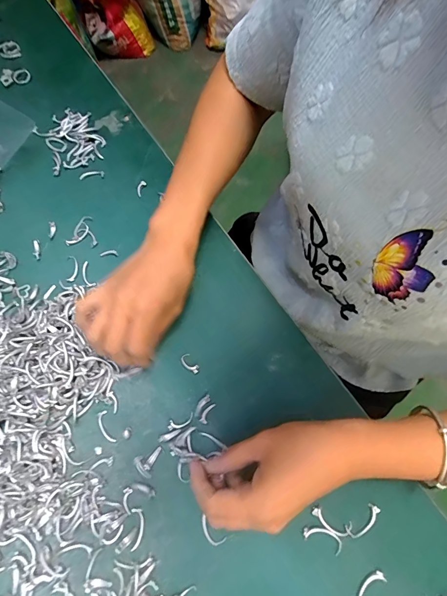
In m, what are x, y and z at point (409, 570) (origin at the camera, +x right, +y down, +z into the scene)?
(0.147, 0.215, 0.279)

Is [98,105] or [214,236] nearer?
[214,236]

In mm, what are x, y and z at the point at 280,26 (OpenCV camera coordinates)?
(45, -216, 280)

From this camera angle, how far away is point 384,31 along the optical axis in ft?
0.636

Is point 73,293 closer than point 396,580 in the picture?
No

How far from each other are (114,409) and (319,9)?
1.124ft

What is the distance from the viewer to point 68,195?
0.411 m

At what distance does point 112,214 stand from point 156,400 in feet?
0.711

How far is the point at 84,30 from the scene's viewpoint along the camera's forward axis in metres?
1.438

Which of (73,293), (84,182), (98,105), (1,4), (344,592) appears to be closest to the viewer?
(344,592)

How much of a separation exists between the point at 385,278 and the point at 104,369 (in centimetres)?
25.6

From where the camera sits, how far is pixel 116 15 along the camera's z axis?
1425mm

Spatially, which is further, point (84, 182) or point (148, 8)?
point (148, 8)

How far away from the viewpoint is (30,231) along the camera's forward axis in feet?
1.312

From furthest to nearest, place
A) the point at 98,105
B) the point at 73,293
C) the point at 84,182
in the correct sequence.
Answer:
the point at 98,105 > the point at 84,182 > the point at 73,293

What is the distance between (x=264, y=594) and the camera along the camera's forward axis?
0.895ft

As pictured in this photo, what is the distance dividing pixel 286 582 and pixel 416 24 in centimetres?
38.1

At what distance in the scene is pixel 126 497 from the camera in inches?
11.71

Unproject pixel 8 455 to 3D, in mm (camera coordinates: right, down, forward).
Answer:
(-186, 137, 305)

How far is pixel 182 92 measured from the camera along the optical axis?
1593mm

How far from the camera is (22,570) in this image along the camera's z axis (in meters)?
0.278

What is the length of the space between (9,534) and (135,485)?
4.15 inches

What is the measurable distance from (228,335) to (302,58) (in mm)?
237
